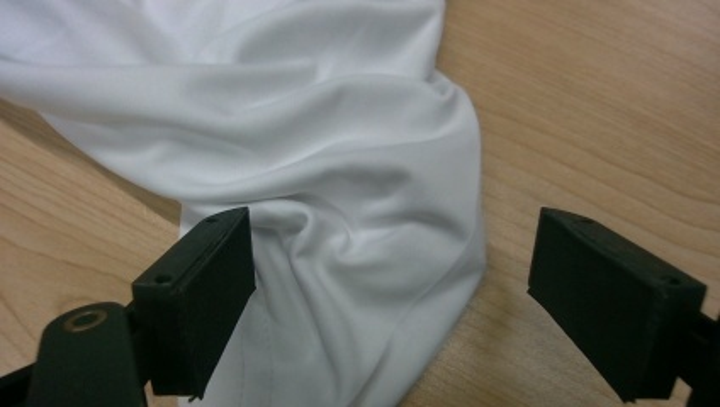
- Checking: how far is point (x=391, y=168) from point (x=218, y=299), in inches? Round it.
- Looks like 2 in.
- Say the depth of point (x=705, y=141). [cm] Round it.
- 13 cm, roughly.
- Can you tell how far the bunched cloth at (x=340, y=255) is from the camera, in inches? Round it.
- The camera is 4 in from the bunched cloth at (x=340, y=255).
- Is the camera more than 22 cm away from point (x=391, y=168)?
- no
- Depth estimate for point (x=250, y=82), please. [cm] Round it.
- Estimated at 12 cm.
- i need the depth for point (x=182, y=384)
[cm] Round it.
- It's roughly 6 cm from the lens.
